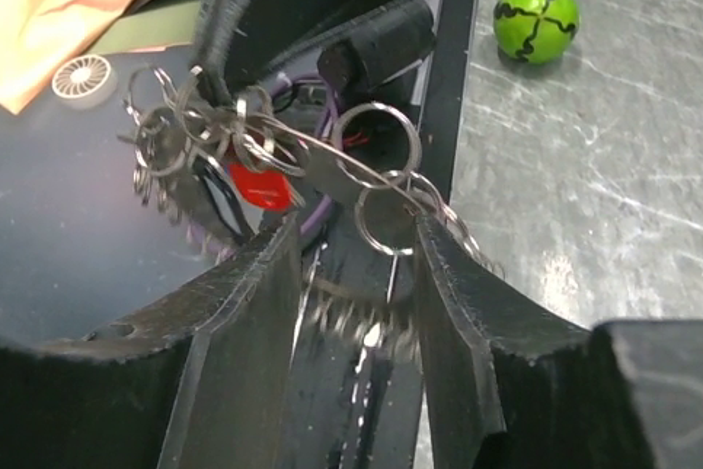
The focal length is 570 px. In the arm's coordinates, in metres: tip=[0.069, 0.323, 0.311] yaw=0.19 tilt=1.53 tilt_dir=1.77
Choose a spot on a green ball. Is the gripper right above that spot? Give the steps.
Green ball: pixel (536, 18)
Where the gripper would land: (396, 451)
Gap right in the picture ≈ 0.136 m
Gap up in the picture ≈ 0.347 m
Picture right, in the arm's axes = (cos(yaw), sin(yaw)) = (cos(0.19), sin(0.19)) = (0.982, 0.189)
Picture up, in the arm's axes = (-sin(yaw), cos(yaw)) = (-0.189, 0.982)
Move = gap right × picture right + gap up × picture up = 0.136 × (0.982, 0.189) + 0.347 × (-0.189, 0.982) = (0.068, 0.366) m
New position = tip + move = (0.069, 0.323) + (0.068, 0.366) = (0.137, 0.689) m
Length of the move = √(0.068² + 0.366²) = 0.372 m
Lined up (within 0.02 m)? 0.372 ≥ 0.02, so no
